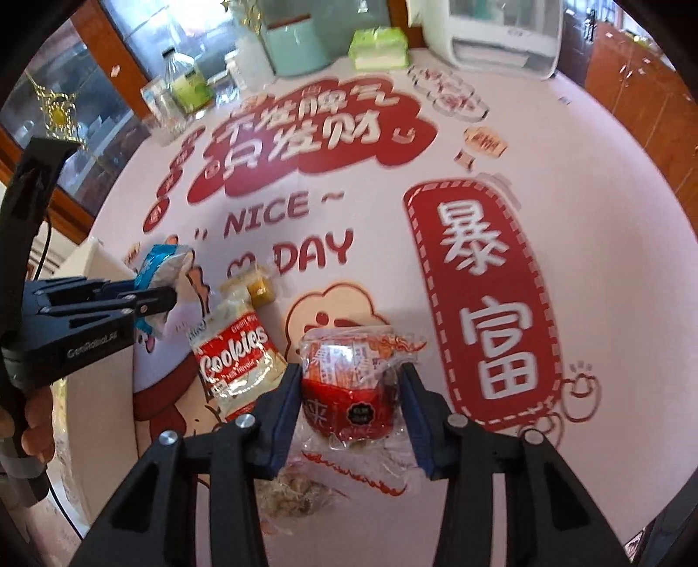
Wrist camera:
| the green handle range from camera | Can't see any green handle |
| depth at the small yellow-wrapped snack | 18.4 centimetres |
